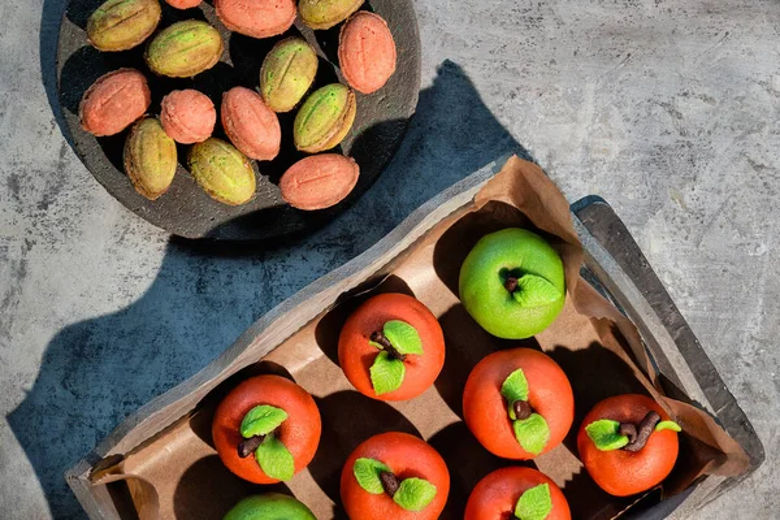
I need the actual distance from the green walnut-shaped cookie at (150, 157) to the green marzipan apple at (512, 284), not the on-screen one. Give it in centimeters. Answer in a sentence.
They're about 20.8 centimeters apart.
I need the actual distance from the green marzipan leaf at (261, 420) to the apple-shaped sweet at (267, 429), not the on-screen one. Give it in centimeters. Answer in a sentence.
They're about 0.5 centimeters apart.
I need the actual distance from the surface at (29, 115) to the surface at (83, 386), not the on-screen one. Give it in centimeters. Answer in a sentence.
They're about 16.6 centimeters apart.
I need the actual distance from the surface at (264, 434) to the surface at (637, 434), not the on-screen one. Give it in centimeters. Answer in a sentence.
They're about 17.5 centimeters apart.
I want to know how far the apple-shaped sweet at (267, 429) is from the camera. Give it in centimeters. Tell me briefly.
Roughly 58.4 centimeters.
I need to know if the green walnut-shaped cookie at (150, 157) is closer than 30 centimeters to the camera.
no
